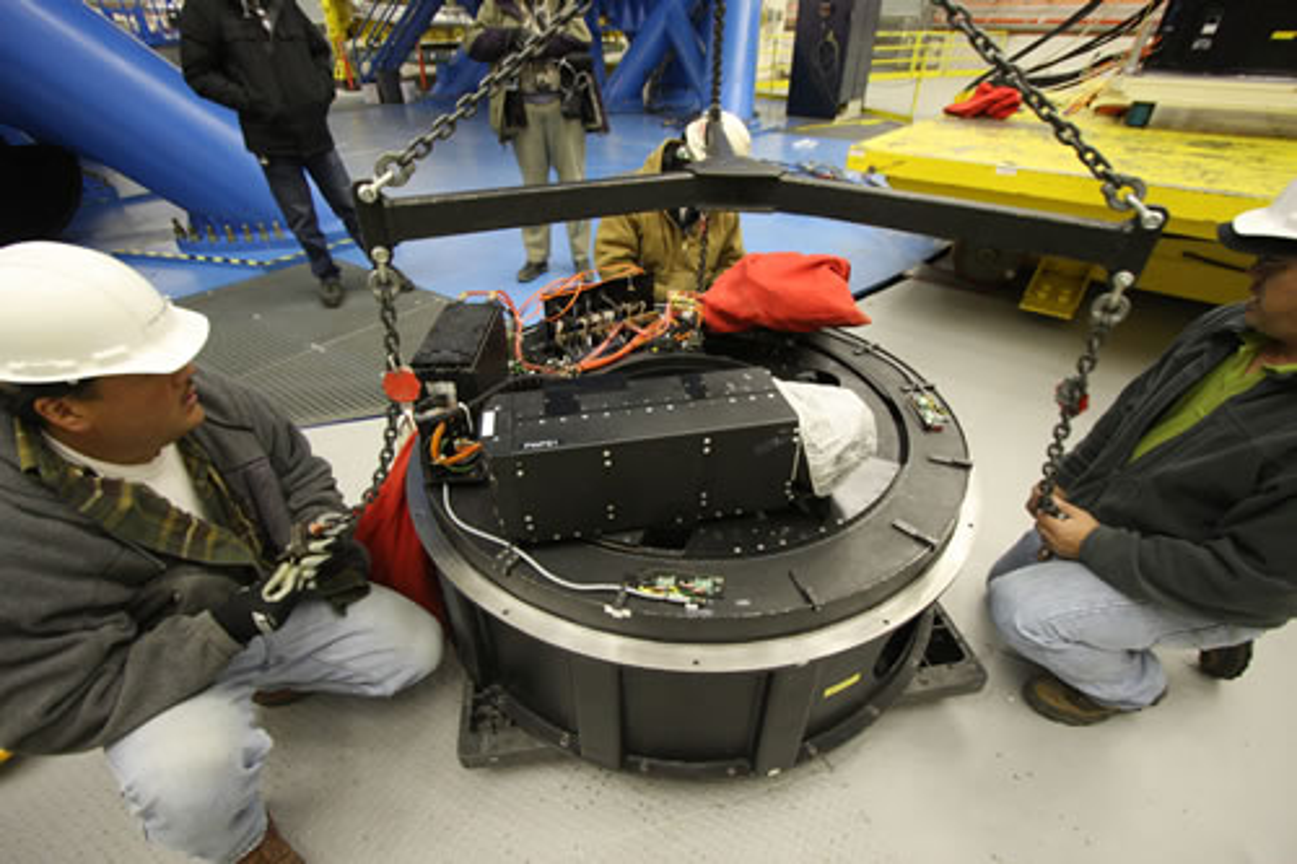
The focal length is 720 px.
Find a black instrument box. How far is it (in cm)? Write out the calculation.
Pixel: (639, 452)
Edges: (491, 465), (797, 437)
Apparent size = sqrt((797 - 491)^2 + (465 - 437)^2) = 307 px
True size ≈ 50.6 cm
Depth = focal length * true size / apparent size = 720 * 50.6 / 307 = 118.7 cm
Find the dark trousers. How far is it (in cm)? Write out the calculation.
Pixel: (304, 208)
Edges: (297, 156), (335, 276)
Apparent size = sqrt((335 - 297)^2 + (276 - 156)^2) = 126 px
True size ≈ 53.2 cm
Depth = focal length * true size / apparent size = 720 * 53.2 / 126 = 304.0 cm
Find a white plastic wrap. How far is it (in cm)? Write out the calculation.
Pixel: (831, 432)
Edges: (813, 385), (844, 478)
Apparent size = sqrt((844 - 813)^2 + (478 - 385)^2) = 98 px
True size ≈ 17.1 cm
Depth = focal length * true size / apparent size = 720 * 17.1 / 98 = 125.6 cm
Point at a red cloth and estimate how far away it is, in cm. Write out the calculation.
Pixel: (400, 543)
Edges: (392, 460), (442, 624)
Apparent size = sqrt((442 - 392)^2 + (624 - 460)^2) = 171 px
True size ≈ 38.0 cm
Depth = focal length * true size / apparent size = 720 * 38.0 / 171 = 160.0 cm
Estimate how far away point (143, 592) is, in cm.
123.3
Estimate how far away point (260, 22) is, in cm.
267.7
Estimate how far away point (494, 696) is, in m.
1.49
